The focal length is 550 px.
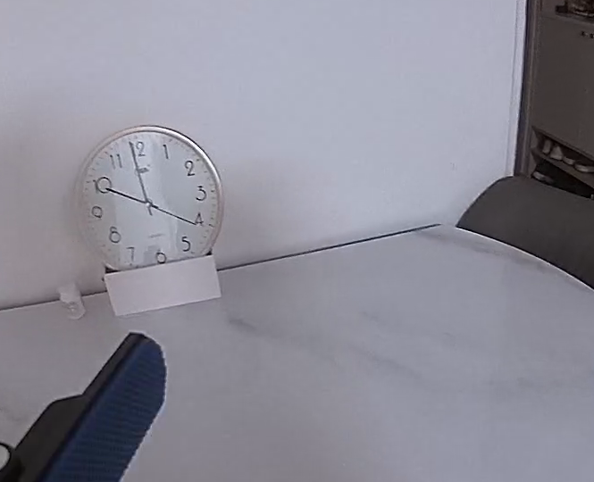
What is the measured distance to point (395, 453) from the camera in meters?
0.636

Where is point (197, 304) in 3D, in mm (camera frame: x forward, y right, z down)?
(936, -172, 110)

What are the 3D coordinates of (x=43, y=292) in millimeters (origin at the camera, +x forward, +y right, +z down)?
(963, -482, 103)

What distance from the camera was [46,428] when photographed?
0.291ft

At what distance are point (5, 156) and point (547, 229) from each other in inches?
39.81

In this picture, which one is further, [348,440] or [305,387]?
[305,387]

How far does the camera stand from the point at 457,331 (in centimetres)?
82.3

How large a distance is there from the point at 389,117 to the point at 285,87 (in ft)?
0.687

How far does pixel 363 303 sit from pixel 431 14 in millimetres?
526

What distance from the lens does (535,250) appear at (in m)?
1.008

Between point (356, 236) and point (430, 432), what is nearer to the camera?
point (430, 432)

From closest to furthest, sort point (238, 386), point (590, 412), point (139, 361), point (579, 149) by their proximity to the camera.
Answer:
point (139, 361) → point (590, 412) → point (238, 386) → point (579, 149)

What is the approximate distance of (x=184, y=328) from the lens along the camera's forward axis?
0.886 metres

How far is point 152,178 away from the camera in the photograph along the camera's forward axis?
0.896 metres

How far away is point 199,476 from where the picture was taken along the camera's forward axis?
63.3 cm

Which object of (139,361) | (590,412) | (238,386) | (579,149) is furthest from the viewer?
(579,149)

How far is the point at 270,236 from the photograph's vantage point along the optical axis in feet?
3.396

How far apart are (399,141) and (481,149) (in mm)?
200

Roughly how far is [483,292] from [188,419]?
0.529 meters

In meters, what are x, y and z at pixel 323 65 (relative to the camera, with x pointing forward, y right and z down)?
(0.905, 0.041, -0.298)

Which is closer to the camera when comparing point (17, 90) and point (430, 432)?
point (430, 432)

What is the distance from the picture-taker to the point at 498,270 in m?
0.953

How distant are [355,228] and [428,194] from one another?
0.168 metres
